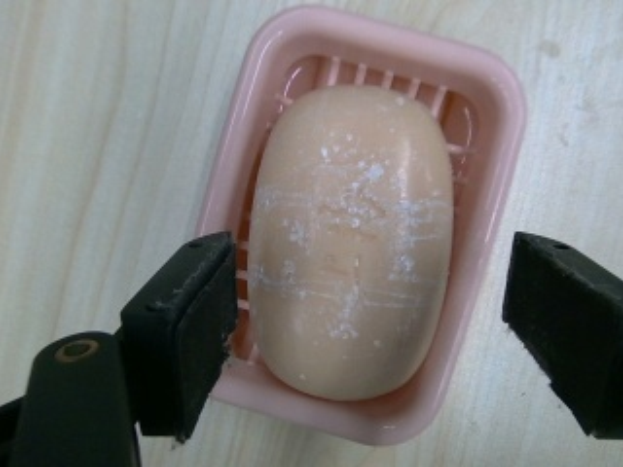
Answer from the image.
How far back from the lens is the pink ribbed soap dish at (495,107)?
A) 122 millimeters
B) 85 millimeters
A) 122 millimeters
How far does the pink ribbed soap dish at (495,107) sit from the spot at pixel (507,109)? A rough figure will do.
3 millimeters
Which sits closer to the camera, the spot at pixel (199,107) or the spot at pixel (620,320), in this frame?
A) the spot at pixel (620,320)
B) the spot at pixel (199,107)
A) the spot at pixel (620,320)
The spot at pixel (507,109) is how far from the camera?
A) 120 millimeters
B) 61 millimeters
A) 120 millimeters
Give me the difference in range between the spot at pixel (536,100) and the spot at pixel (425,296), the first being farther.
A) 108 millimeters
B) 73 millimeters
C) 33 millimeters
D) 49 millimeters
C) 33 millimeters
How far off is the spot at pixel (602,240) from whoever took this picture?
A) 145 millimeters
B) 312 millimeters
A) 145 millimeters
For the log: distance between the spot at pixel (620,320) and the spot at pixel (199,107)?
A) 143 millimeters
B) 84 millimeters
A) 143 millimeters
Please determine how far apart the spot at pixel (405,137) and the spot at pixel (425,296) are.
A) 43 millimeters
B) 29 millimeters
A) 43 millimeters
